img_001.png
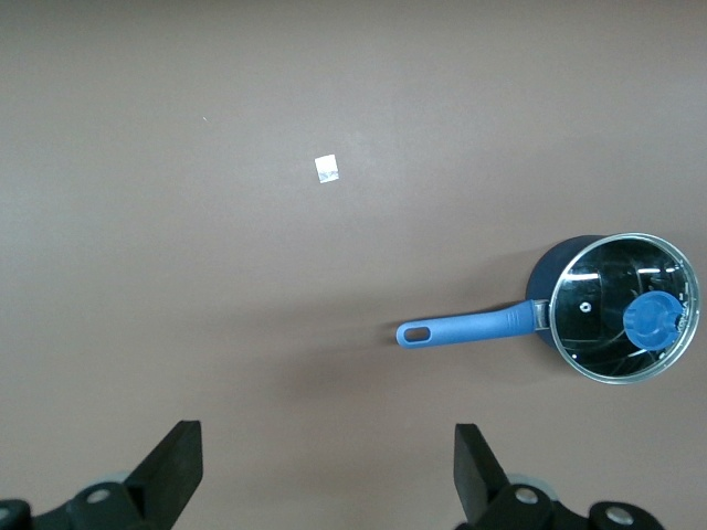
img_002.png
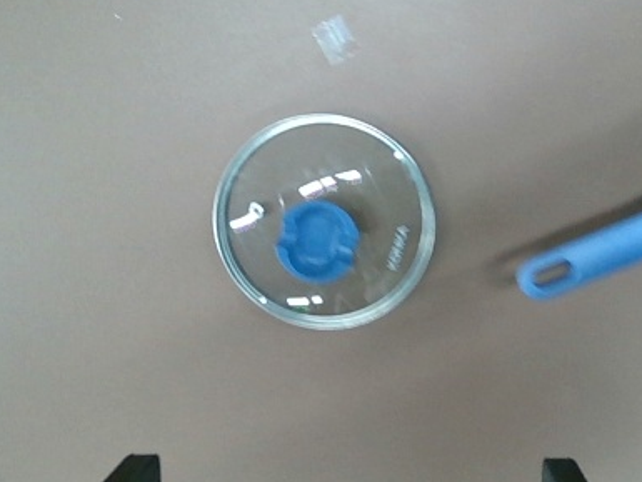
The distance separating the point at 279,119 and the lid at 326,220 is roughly 9.3 cm.
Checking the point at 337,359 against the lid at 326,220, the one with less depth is the lid at 326,220.
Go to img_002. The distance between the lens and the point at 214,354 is 55.8 cm.
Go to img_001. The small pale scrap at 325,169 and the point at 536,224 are 27.6 cm apart.
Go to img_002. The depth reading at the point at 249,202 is 51.9 cm.
